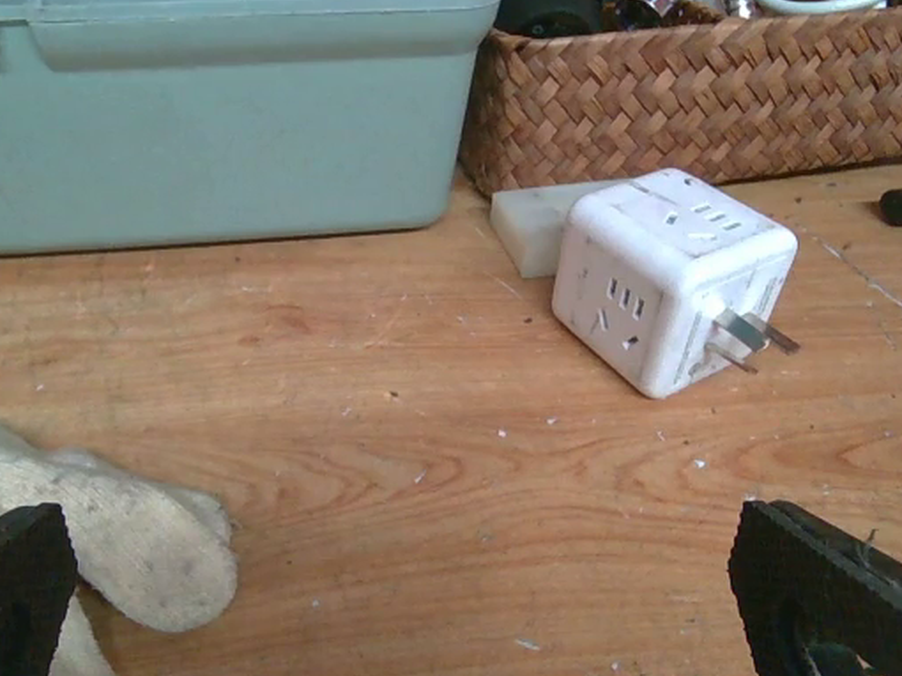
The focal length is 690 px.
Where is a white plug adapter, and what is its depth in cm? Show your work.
Location: (672, 271)
Edges: (556, 314), (796, 245)
Size in the image = √((796 - 556)² + (314 - 245)²) = 250 px
True size ≈ 8.4 cm
Depth = focal length × true size / size in the image = 690 × 8.4 / 250 = 23.2 cm
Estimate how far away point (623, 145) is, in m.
0.327
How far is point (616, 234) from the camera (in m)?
0.229
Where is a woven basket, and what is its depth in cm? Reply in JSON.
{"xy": [727, 99], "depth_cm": 32.3}
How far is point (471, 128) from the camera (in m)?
0.348
